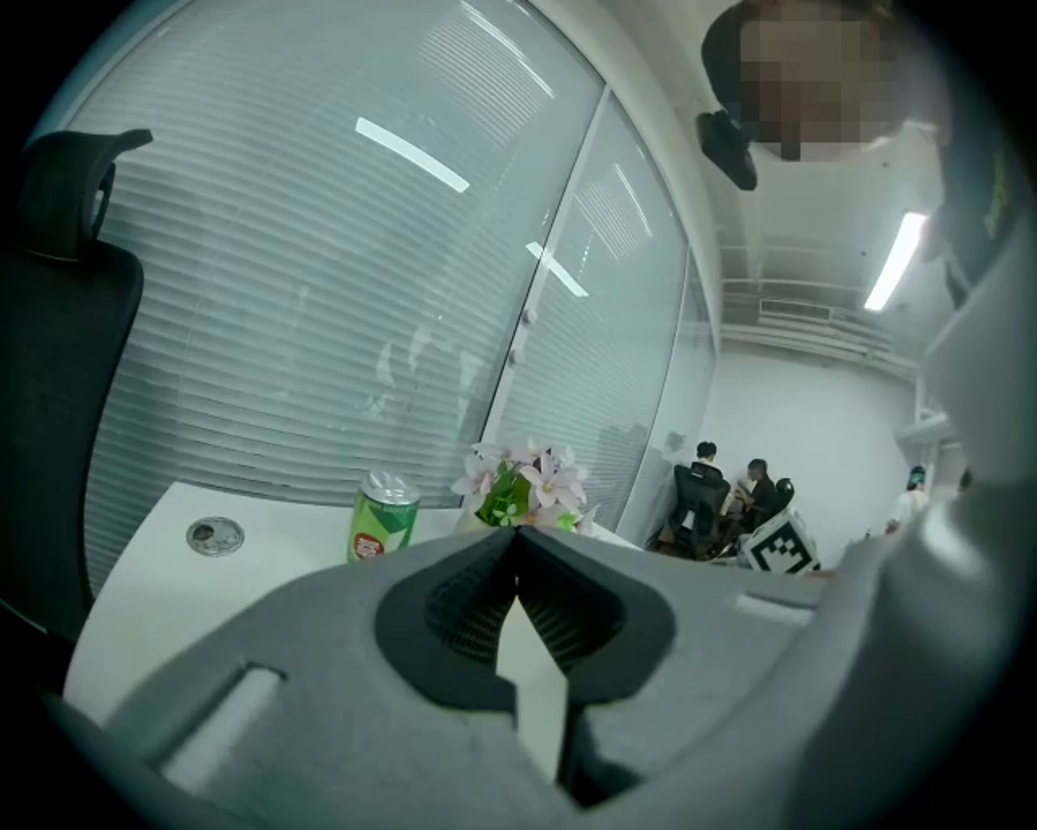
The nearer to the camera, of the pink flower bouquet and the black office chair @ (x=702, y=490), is the pink flower bouquet.
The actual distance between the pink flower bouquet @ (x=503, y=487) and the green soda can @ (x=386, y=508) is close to 12.5 centimetres.
